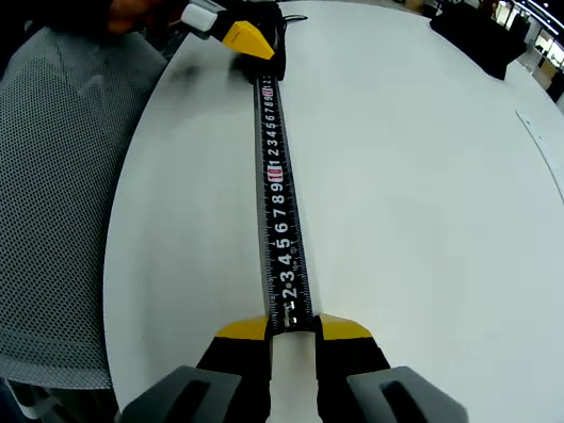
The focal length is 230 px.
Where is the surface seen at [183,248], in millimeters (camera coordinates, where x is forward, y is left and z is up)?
(149, 70, -27)

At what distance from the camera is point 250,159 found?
176 millimetres

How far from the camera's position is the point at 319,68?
0.745 ft

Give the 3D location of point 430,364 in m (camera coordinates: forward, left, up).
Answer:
(0.103, -0.101, -0.106)

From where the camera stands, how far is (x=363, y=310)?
125 millimetres

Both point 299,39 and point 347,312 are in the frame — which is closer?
point 347,312

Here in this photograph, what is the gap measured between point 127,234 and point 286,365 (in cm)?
15.6

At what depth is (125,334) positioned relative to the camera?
0.123 metres

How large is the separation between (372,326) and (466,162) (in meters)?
0.179

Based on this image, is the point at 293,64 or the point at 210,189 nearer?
the point at 210,189

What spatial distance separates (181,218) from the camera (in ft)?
0.520

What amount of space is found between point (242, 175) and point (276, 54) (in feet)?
0.440

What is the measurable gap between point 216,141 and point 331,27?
0.313m

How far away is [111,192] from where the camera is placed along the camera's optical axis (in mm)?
194

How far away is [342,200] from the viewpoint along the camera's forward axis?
0.156m

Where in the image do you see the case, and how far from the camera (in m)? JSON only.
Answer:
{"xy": [276, 37], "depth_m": 0.175}

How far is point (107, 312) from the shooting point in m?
0.129

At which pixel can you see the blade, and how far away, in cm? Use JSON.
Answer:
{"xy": [275, 183], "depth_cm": 15.1}

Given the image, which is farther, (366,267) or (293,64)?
(293,64)
